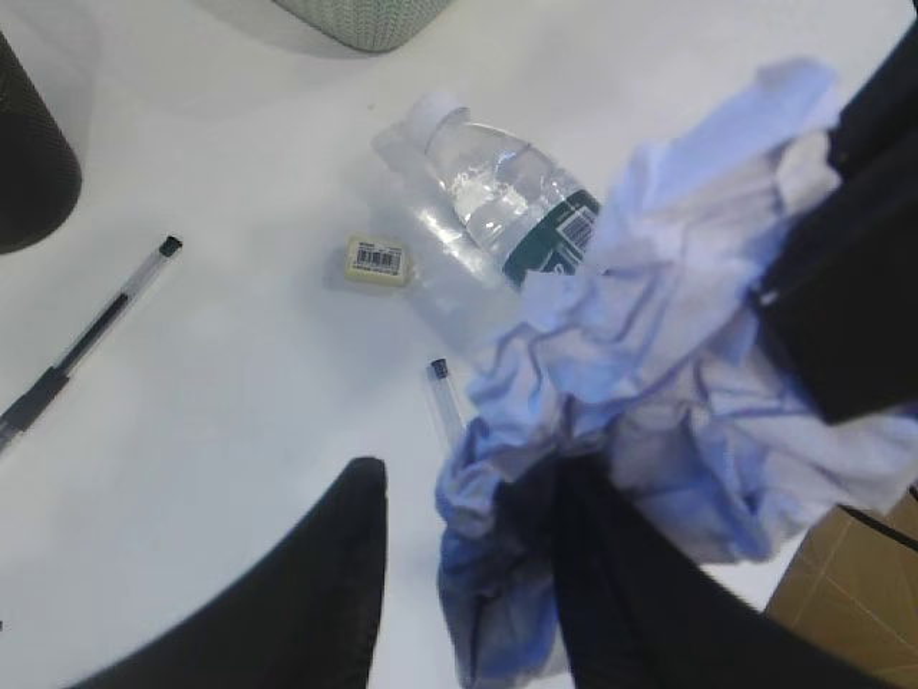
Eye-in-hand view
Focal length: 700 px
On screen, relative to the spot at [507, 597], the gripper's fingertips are higher.
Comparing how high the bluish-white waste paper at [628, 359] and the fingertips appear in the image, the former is higher.
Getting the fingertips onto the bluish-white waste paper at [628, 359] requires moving 20 millimeters right, 35 millimeters up and 16 millimeters back.
